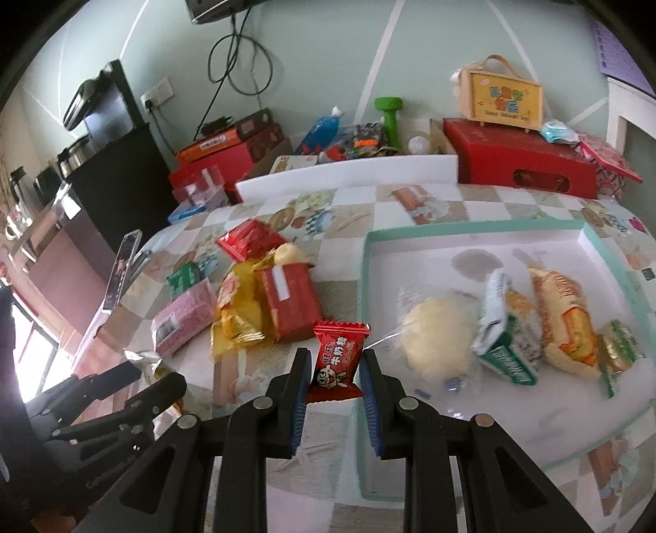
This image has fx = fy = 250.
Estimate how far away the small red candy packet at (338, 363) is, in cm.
12.2
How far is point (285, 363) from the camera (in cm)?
20.8
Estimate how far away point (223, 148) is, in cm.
51.9
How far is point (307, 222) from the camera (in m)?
0.334
